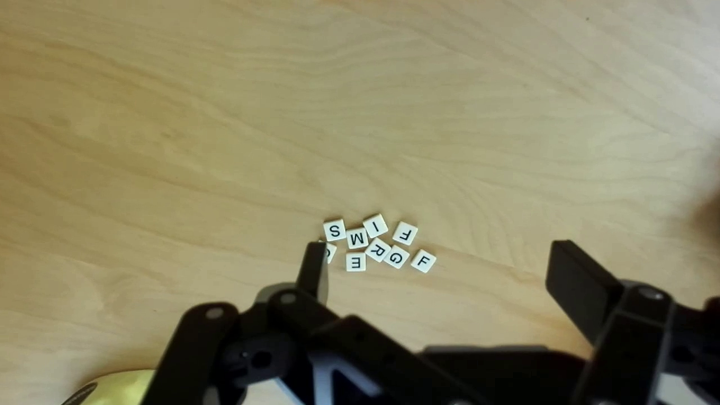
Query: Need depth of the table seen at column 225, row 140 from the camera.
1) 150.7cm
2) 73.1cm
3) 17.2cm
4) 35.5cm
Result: 4
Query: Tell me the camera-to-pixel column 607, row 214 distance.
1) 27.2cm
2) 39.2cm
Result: 2
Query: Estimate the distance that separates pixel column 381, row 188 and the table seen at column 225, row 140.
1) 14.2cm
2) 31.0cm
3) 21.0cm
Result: 1
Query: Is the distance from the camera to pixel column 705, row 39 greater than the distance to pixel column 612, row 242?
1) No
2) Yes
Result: 1
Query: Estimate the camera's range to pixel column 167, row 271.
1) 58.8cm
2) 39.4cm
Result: 2
